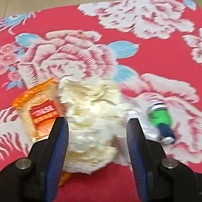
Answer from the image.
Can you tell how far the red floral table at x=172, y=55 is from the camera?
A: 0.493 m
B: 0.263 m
B
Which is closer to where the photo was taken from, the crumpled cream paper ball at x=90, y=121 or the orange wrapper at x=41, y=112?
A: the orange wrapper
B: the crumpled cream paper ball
B
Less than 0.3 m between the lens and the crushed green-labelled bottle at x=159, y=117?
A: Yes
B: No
A
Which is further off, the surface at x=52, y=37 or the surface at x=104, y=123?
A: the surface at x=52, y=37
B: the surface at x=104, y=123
A
